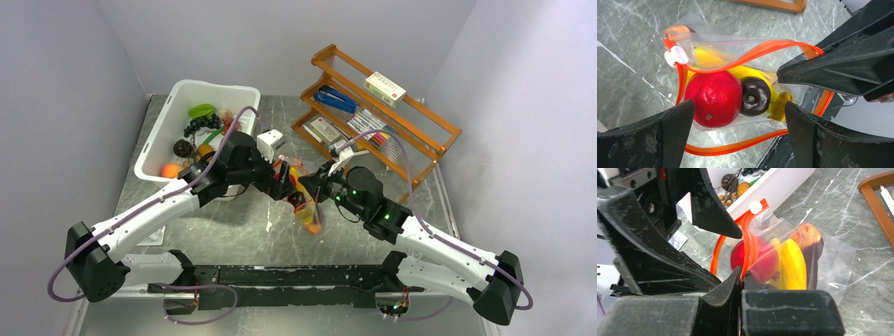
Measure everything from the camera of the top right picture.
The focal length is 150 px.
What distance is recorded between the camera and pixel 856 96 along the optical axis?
0.454 ft

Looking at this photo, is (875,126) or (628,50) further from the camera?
(875,126)

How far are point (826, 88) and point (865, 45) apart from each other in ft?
0.16

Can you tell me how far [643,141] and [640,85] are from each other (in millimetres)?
276

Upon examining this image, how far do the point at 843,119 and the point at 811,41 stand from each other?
0.26 metres

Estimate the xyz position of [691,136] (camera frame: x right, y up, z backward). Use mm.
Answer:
(-112, -108, -319)

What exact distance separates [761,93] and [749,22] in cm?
26.4

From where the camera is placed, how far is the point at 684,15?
1.123ft

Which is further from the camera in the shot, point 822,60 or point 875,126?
point 875,126

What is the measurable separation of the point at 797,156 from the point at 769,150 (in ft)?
0.93

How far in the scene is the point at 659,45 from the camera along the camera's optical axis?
1.046ft

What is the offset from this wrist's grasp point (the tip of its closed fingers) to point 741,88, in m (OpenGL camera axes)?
(0.001, 0.013, -0.030)

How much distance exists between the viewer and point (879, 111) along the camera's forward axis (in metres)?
0.52

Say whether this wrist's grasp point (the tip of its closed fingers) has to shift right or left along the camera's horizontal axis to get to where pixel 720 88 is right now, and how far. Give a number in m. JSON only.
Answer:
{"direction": "left", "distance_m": 0.020}

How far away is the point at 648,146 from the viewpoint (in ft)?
0.26

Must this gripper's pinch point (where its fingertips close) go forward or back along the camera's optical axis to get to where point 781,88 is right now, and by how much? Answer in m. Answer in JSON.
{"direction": "forward", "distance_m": 0.071}

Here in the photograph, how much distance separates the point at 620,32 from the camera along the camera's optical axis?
11.73 inches

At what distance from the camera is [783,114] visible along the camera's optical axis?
0.21 metres

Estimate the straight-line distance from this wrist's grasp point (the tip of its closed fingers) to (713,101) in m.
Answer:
0.03

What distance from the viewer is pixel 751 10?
400 mm

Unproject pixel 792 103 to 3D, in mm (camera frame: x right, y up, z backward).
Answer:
(40, -16, -127)

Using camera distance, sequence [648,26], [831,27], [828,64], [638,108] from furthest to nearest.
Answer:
[831,27], [648,26], [638,108], [828,64]

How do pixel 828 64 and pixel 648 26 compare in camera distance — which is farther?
pixel 648 26

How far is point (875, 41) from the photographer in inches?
3.75

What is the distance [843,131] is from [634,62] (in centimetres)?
35.9

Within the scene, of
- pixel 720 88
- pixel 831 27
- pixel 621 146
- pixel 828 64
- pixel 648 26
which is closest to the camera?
pixel 621 146

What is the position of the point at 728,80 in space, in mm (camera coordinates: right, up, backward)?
(-18, 5, -164)
